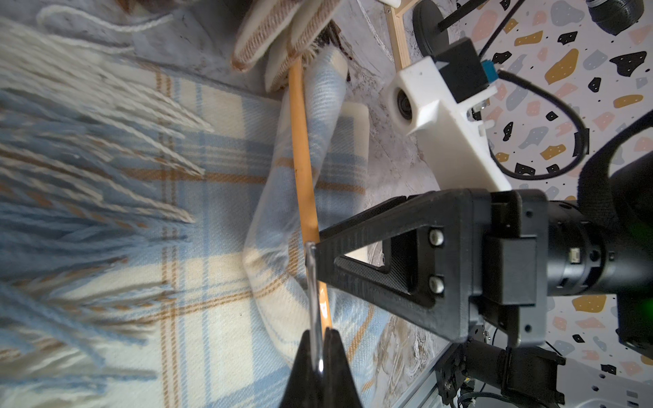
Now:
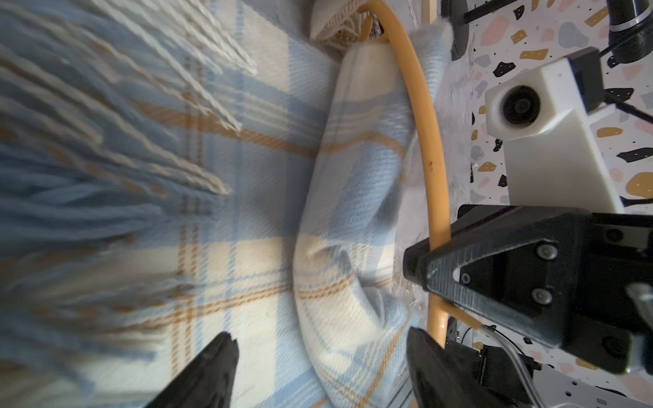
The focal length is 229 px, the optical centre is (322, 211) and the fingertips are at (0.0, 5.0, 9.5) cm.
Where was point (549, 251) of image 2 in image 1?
[436, 237]
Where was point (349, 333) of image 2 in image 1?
[293, 325]
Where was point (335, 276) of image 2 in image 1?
[269, 277]
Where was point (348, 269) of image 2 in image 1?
[279, 270]
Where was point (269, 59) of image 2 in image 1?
[225, 118]
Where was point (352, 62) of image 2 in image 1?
[284, 103]
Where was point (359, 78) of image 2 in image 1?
[285, 114]
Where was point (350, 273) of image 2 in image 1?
[281, 273]
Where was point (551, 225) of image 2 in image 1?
[433, 209]
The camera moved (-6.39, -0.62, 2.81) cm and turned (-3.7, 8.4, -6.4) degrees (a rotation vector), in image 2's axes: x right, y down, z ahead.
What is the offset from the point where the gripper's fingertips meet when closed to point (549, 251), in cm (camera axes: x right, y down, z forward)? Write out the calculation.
Same point in image 1: (436, 237)
Lens distortion: small
With the camera's turn undone = (436, 237) rotated by (3.7, -8.4, 6.4) degrees = (394, 231)
Shift in x = 394 - 549 = -155 px
Pixels from centre = 394 - 322 = 72 px
Depth = (focal length · move right - pixels from centre · move ahead) / shift = (229 · (-6.39) - 72 · 2.81) / (-155) = (-1463.31 - 202.32) / (-155) = -1665.63 / (-155) = 10.7 cm
Right of the camera ≈ 10.6 cm
Down from the camera ≈ 1.7 cm
Offset = (right, down, depth) - fingertips = (10.6, 1.7, 10.7) - (0.0, 5.0, 9.5) = (10.6, -3.3, 1.2) cm
Between the fingers? no
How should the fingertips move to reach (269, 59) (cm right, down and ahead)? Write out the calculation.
Same point in image 1: (225, 118)
Lens distortion: small
With the camera's turn undone = (225, 118) rotated by (3.7, -8.4, 6.4) degrees = (192, 79)
Shift in x = 192 - 269 = -77 px
Pixels from centre = 192 - 322 = -130 px
Depth = (focal length · move right - pixels from centre · move ahead) / shift = (229 · (-6.39) - (-130) · 2.81) / (-77) = (-1463.31 - (-365.3)) / (-77) = -1098.01 / (-77) = 14.3 cm
Right of the camera ≈ -3.3 cm
Down from the camera ≈ -9.0 cm
Offset = (right, down, depth) - fingertips = (-3.3, -9.0, 14.3) - (0.0, 5.0, 9.5) = (-3.3, -14.0, 4.8) cm
Between the fingers? no
